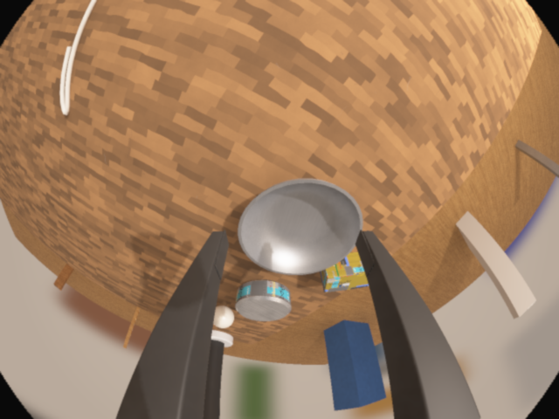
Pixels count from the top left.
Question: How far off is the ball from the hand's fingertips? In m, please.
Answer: 0.266

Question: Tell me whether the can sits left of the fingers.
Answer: Yes

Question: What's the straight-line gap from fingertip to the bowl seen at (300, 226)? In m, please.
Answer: 0.100

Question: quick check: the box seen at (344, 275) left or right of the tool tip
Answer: right

